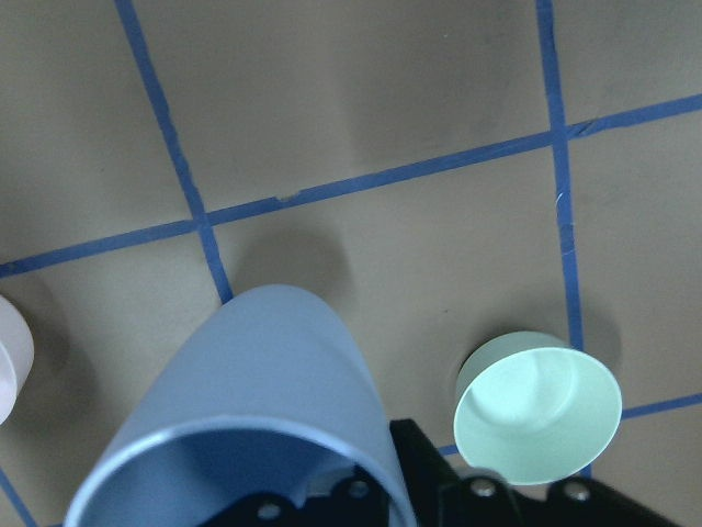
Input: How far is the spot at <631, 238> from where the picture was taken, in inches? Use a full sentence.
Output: The z-distance from the camera to the spot at <631, 238> is 14.0 in.
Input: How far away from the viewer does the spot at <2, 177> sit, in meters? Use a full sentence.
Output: The spot at <2, 177> lies at roughly 0.330 m from the camera.
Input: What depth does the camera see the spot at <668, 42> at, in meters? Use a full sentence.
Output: Relative to the camera, the spot at <668, 42> sits at a depth of 0.309 m.
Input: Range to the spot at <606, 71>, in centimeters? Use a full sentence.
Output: From the lens, the spot at <606, 71> is about 31.5 cm away.
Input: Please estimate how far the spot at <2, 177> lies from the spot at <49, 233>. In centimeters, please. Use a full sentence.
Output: In the real scene, the spot at <2, 177> and the spot at <49, 233> are separated by 4.5 cm, point to point.
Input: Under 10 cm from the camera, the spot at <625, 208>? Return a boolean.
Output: false
